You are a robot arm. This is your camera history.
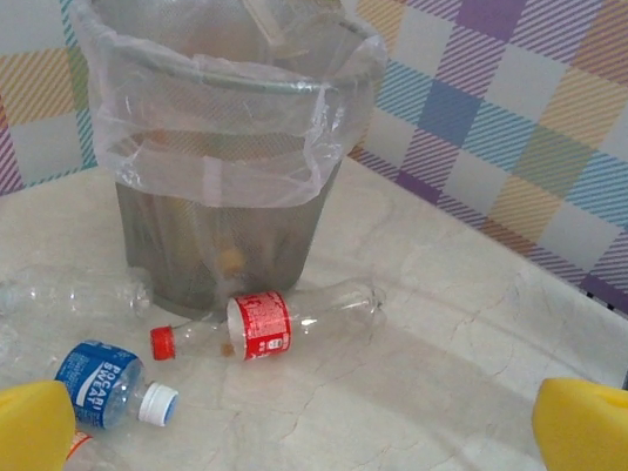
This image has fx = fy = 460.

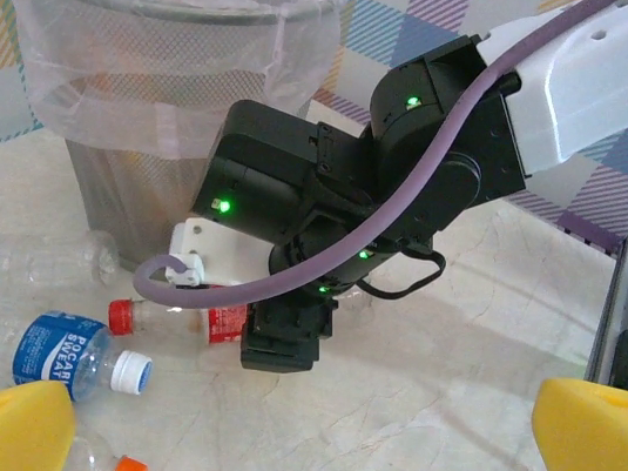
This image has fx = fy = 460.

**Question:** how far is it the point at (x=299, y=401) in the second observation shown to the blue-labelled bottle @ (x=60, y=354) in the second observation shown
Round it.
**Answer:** 20 centimetres

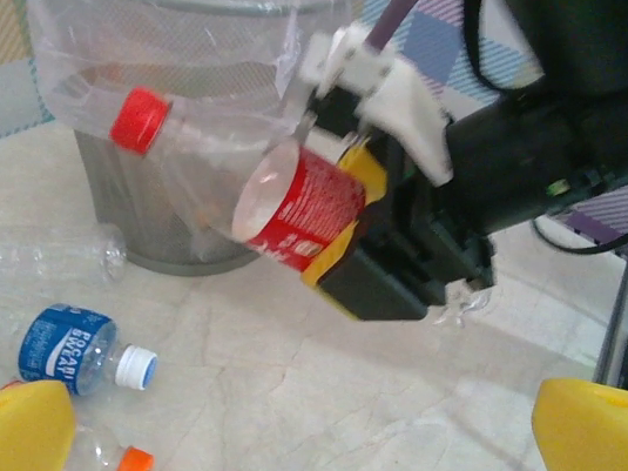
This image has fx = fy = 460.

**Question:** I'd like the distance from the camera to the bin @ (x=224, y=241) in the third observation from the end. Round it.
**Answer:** 42 centimetres

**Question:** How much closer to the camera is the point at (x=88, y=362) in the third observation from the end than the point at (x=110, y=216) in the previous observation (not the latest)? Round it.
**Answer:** 6 centimetres

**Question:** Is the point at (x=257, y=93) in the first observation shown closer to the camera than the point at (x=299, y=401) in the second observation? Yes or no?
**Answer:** yes

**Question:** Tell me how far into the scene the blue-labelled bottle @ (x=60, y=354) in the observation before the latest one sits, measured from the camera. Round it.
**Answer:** 33 centimetres

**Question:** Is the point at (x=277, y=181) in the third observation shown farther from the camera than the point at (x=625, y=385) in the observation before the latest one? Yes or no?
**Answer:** no

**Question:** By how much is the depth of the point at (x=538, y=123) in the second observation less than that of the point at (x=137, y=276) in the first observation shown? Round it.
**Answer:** 24 centimetres

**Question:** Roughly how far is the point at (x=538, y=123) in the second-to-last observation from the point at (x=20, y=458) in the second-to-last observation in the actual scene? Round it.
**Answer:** 21 centimetres

